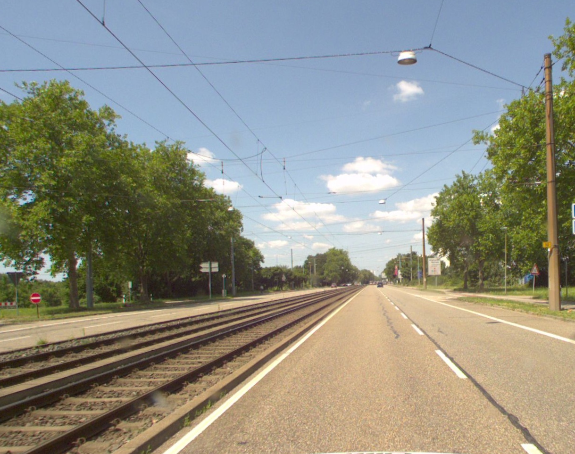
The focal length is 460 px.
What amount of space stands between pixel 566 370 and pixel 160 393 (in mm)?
6429

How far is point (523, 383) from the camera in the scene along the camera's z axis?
6.05m

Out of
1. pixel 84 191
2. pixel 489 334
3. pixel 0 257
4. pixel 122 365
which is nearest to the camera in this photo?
pixel 122 365

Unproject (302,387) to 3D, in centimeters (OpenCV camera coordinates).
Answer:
(24, 232, 652)

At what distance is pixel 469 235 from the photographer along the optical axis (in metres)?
50.6

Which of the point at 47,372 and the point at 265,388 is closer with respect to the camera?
the point at 265,388

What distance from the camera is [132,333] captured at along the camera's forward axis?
661 inches

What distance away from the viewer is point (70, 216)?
34689mm

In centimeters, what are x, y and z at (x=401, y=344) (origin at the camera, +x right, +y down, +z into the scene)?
(275, 277, 1044)

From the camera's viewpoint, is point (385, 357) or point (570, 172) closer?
point (385, 357)

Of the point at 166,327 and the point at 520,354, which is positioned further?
the point at 166,327

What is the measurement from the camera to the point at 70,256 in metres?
39.3

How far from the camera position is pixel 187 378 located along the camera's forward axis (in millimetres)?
7796

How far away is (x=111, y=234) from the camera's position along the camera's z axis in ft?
141

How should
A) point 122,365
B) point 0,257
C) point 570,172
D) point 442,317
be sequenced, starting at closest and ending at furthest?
point 122,365 → point 442,317 → point 570,172 → point 0,257

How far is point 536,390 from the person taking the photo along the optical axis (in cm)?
556

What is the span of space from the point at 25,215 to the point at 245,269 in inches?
1857

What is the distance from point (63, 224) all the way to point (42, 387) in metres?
29.4

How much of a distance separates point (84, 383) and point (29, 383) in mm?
846

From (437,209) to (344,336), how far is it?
1630 inches

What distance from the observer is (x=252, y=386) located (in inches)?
264

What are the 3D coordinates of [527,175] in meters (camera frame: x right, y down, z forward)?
(13.30, -2.86, 23.79)

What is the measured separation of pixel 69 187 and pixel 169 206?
9804 millimetres
